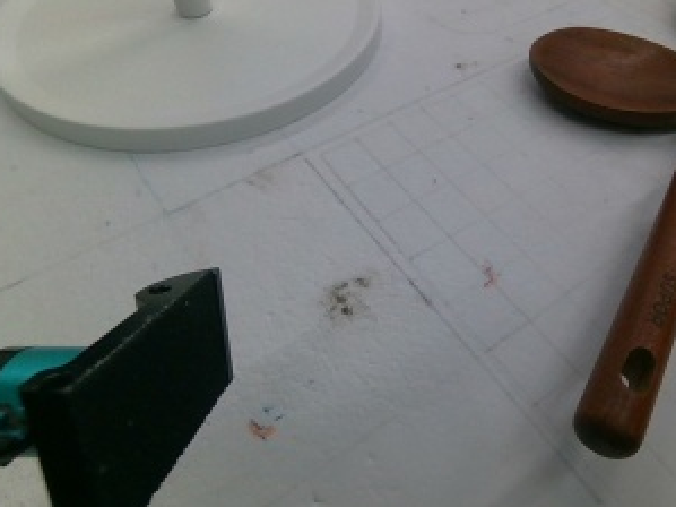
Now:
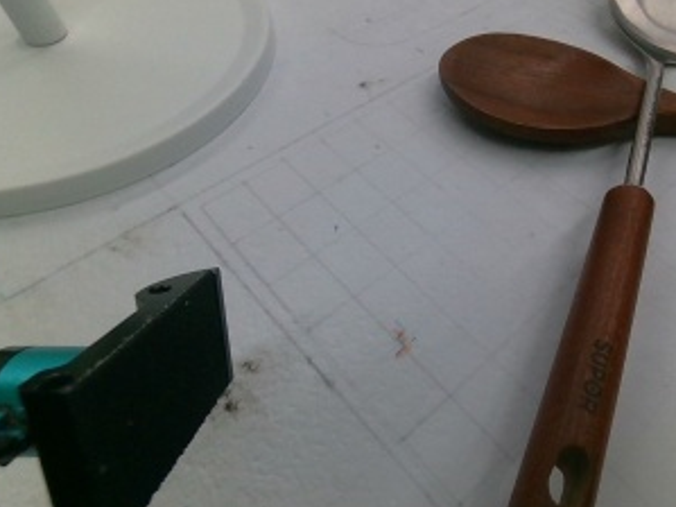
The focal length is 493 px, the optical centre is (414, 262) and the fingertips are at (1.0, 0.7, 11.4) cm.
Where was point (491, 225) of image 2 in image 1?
[570, 190]
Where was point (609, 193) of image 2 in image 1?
out of view
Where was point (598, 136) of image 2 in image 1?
[671, 122]
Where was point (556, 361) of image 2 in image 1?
[628, 290]
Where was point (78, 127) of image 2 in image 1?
[222, 84]
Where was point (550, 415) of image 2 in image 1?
[622, 326]
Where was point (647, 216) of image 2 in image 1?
out of view
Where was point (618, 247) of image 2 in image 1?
out of view
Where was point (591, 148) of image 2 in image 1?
[664, 133]
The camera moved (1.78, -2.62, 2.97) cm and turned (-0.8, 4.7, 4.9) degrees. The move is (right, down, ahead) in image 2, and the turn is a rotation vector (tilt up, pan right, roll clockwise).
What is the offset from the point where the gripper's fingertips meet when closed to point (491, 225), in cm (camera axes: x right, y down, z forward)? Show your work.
Match in image 1: (570, 190)
Lens distortion: small
Without the rotation = (570, 190) rotated by (0.8, -4.7, -4.9) degrees = (520, 173)
Parallax in y = 173 − 225 = -52 px
Pixels from centre = 173 − 262 = -89 px
Depth = (focal length × move down − pixels from centre × move ahead) ÷ parallax = (493 × (-2.62) − (-89) × 2.97) ÷ (-52) = (-1291.66 − (-264.33)) ÷ (-52) = -1027.33 ÷ (-52) = 19.8 cm
Right of the camera = (x − centre x) × depth ÷ focal length = (491 − 414) × 19.8 ÷ 493 = 3.1 cm
Down from the camera = (y − centre y) × depth ÷ focal length = (225 − 262) × 19.8 ÷ 493 = -1.5 cm
From the fingertips = (right, down, depth) − fingertips = (3.1, -1.5, 19.8) − (1.0, 0.7, 11.4) = (2.1, -2.2, 8.4) cm
Would the fingertips close on that exact spot? no
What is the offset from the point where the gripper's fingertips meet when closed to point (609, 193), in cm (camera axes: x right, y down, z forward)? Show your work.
Match in image 1: out of view, so can't triangulate
Estimated depth ≈ 17.4 cm
Right of the camera = (x − centre x) × depth ÷ focal length = (609 − 414) × 17.4 ÷ 493 = 6.9 cm
Down from the camera = (y − centre y) × depth ÷ focal length = (193 − 262) × 17.4 ÷ 493 = -2.4 cm
From the fingertips = (right, down, depth) − fingertips = (6.9, -2.4, 17.4) − (1.0, 0.7, 11.4) = (5.9, -3.1, 6.0) cm
Would the fingertips close on that exact spot? no
